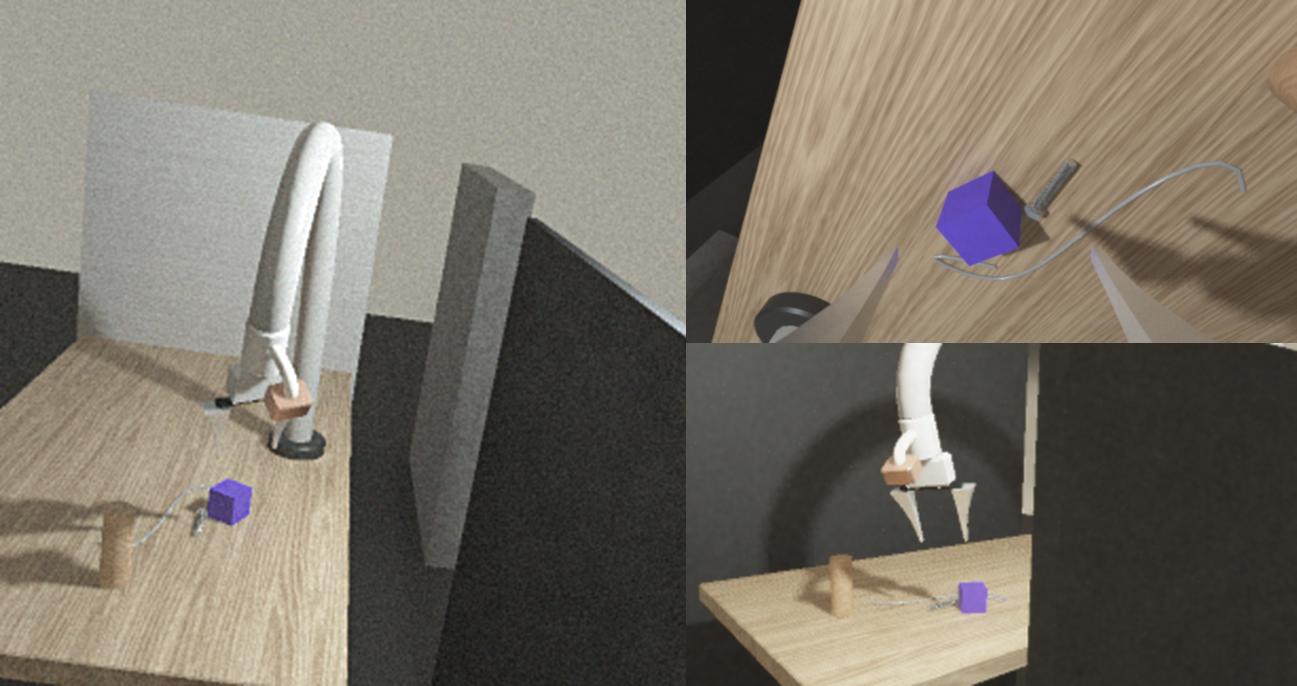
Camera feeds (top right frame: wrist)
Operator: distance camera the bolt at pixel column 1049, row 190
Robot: 25.4 centimeters
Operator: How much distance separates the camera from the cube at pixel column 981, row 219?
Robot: 23.5 centimeters
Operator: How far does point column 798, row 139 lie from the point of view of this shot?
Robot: 26.5 centimeters
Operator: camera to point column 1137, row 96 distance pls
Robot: 22.3 centimeters
